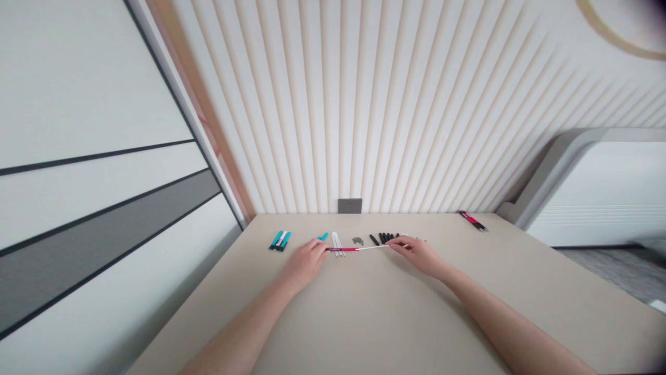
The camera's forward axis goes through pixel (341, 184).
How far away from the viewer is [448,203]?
0.643 m

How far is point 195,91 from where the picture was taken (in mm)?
378

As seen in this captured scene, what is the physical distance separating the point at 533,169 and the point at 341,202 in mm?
673

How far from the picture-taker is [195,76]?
0.359 metres

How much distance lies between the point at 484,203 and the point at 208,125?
3.259 feet

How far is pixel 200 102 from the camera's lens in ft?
1.290

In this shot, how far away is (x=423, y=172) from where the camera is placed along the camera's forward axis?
0.552m

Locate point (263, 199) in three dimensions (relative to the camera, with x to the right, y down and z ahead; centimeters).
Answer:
(-28.2, 7.0, 59.5)

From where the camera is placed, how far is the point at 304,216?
0.622 metres

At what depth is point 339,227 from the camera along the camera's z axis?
1.813ft

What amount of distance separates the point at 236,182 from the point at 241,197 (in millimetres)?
81

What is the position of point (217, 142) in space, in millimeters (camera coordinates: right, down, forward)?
(-344, -153, 456)

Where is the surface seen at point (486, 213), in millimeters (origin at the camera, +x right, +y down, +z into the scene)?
(611, 159, 691)

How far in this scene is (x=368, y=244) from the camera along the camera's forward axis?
0.477 meters

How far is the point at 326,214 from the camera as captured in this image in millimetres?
642
